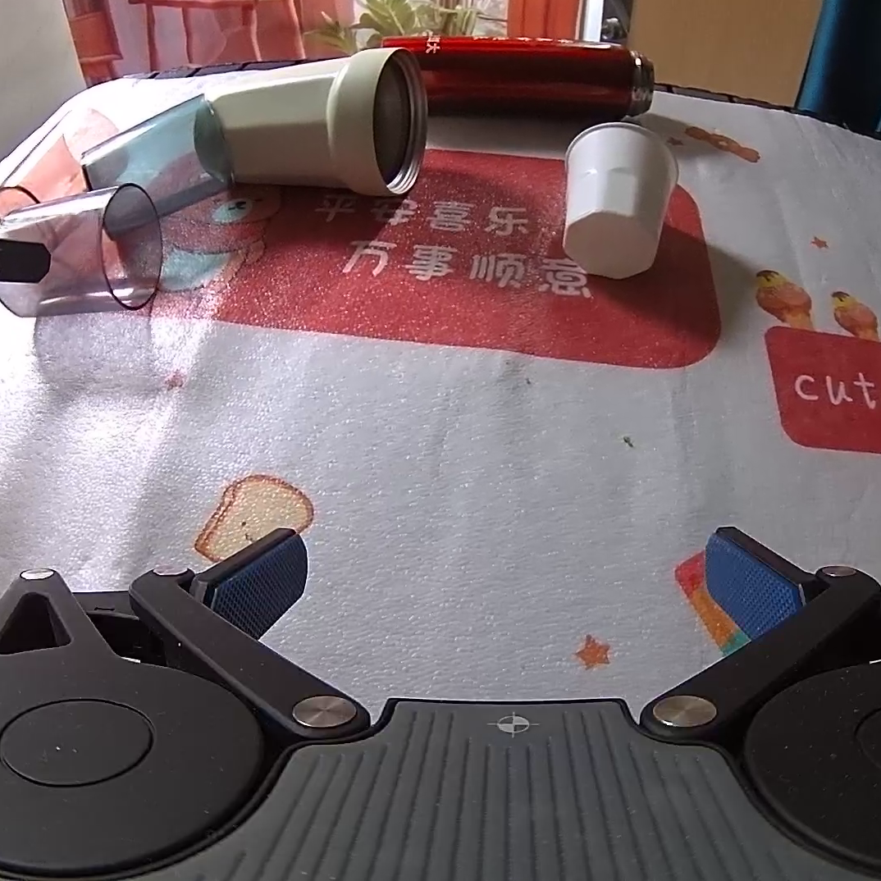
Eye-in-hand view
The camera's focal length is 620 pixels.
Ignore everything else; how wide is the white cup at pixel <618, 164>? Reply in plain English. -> The estimated width of the white cup at pixel <618, 164> is 5.2 cm.
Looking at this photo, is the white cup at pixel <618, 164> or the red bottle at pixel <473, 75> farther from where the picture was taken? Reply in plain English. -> Seen from the camera, of the white cup at pixel <618, 164> and the red bottle at pixel <473, 75> the further one is the red bottle.
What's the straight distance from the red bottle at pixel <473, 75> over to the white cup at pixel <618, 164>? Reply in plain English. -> The segment joining the red bottle at pixel <473, 75> and the white cup at pixel <618, 164> has a length of 16.4 cm.
